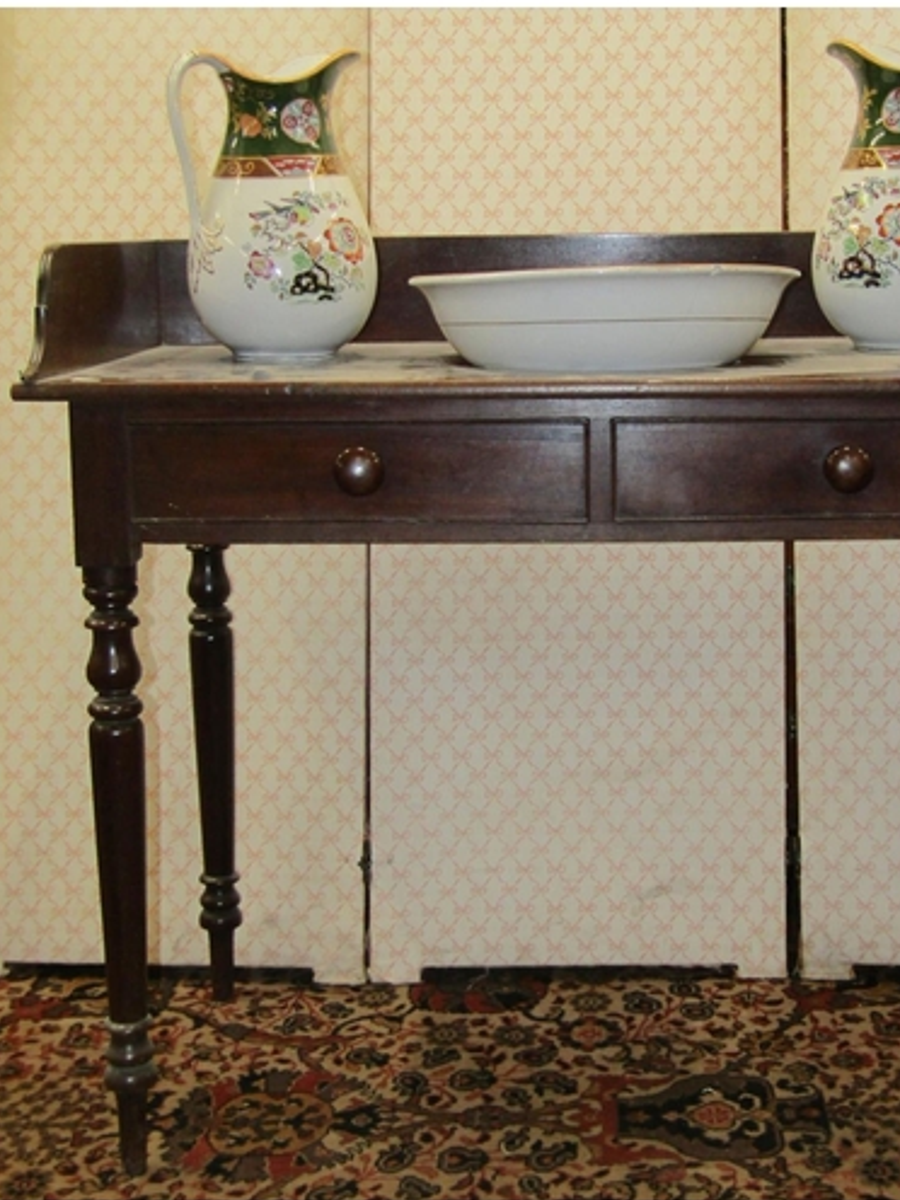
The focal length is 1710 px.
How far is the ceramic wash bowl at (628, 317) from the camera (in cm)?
151.7
